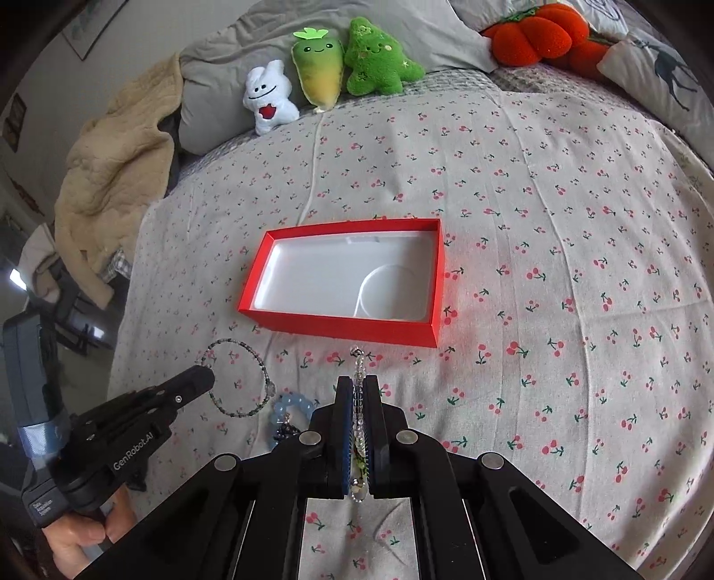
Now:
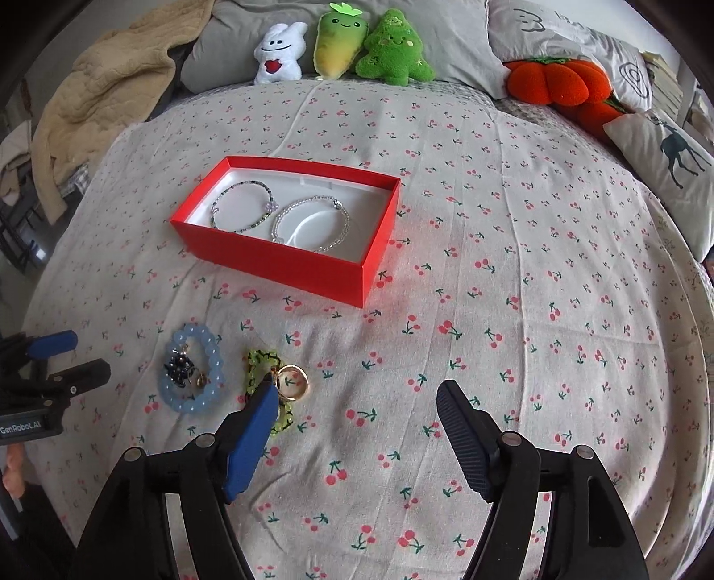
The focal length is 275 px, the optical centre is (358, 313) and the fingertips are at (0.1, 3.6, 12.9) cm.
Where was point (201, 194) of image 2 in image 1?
[257, 274]
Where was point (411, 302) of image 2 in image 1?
[478, 331]
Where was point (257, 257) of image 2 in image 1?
[332, 327]
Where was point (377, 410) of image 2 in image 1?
[467, 437]
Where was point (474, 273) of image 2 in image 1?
[527, 285]
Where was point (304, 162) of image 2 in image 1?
[344, 219]
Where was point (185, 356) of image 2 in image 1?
[290, 425]
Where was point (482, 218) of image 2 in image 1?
[522, 223]
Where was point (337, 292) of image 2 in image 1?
[411, 340]
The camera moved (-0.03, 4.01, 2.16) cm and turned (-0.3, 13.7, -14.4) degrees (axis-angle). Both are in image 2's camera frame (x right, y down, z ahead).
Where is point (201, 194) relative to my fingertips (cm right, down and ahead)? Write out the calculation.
Same point in image 1: (257, 274)
Lens distortion: too large to triangulate
Depth ~ 20.8 cm
Right of the camera ~ -14.6 cm
Down from the camera ~ -11.1 cm
Offset = (right, down, depth) - fingertips = (-14.6, -11.1, 20.8) - (0.1, 3.6, 12.9) = (-14.7, -14.7, 7.9) cm
Between the fingers? no
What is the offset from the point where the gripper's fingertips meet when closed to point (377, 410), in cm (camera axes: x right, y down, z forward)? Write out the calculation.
Same point in image 1: (467, 437)
Lens distortion: too large to triangulate
Depth ~ 16.7 cm
Right of the camera ~ 1.2 cm
Down from the camera ~ 6.1 cm
Offset = (right, down, depth) - fingertips = (1.2, 6.1, 16.7) - (0.1, 3.6, 12.9) = (1.1, 2.5, 3.8) cm
Between the fingers? no
